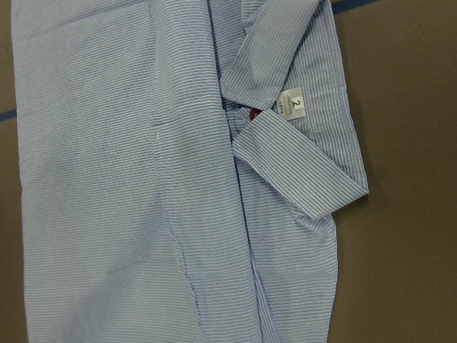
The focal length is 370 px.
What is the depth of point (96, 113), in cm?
39.3
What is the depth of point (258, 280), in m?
0.320
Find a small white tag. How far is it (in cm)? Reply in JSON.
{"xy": [290, 101], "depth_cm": 31.9}
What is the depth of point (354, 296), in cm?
29.3
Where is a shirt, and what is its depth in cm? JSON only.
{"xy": [178, 225], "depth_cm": 32.8}
